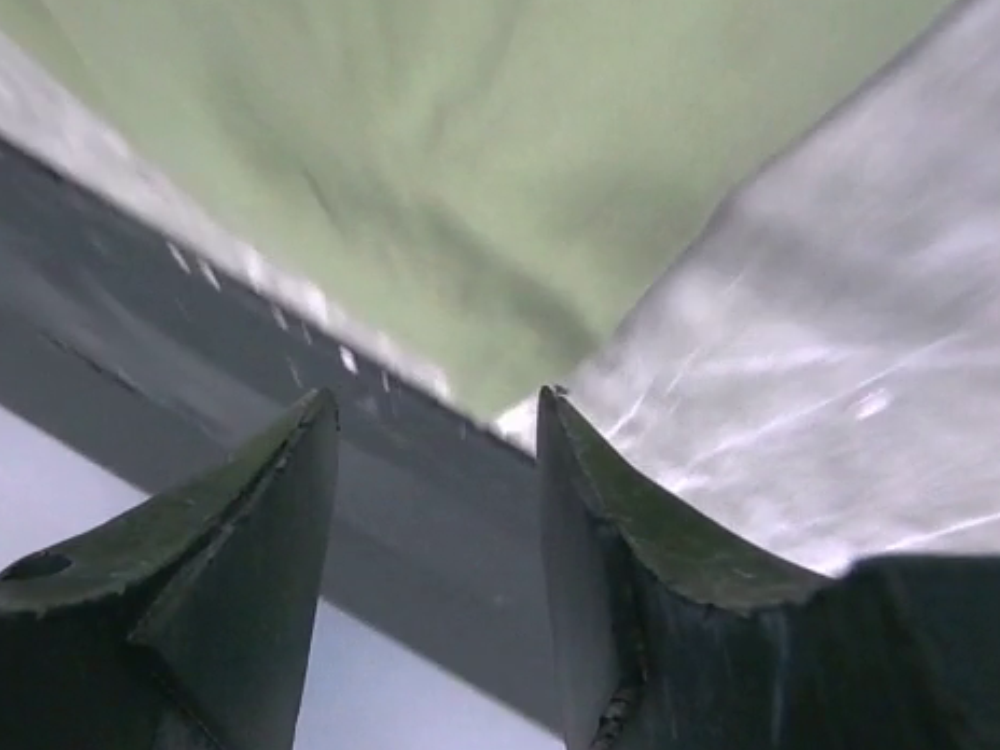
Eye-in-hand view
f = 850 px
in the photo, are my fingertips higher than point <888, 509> yes
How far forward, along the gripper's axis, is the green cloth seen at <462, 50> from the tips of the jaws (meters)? 0.095
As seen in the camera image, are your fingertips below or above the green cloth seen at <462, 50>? below
